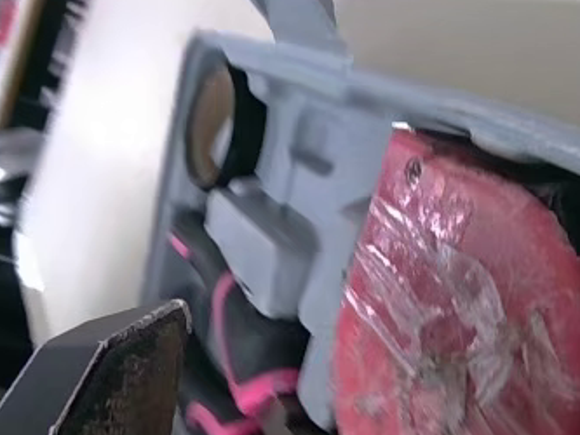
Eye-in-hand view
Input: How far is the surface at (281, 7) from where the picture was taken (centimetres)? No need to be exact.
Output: 15 centimetres
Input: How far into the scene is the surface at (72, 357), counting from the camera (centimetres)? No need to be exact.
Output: 7 centimetres
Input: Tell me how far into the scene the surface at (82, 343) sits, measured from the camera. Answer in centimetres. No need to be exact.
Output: 7 centimetres
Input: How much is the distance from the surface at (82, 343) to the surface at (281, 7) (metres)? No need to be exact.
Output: 0.09 metres
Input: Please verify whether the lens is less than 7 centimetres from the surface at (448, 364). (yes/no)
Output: No
